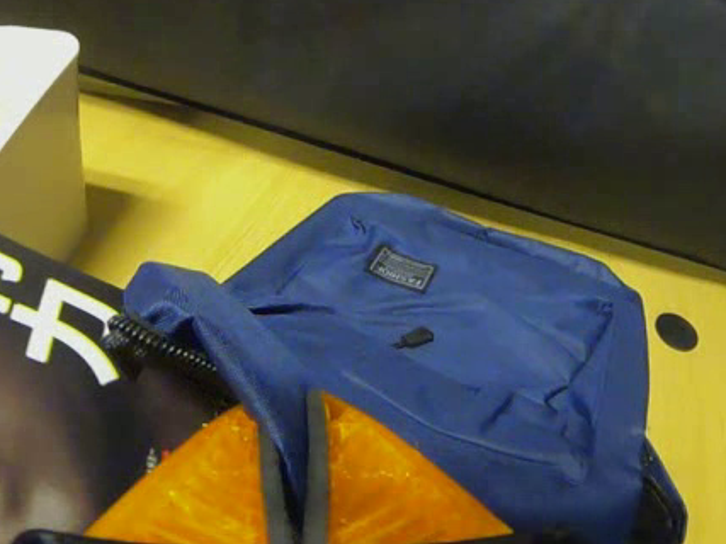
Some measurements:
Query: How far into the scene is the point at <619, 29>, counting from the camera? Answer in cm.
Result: Approx. 33.9 cm.
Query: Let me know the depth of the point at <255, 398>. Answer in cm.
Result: Approx. 13.7 cm.
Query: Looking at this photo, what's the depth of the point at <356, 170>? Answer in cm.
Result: Approx. 52.7 cm.
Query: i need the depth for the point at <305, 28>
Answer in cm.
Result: Approx. 40.2 cm.
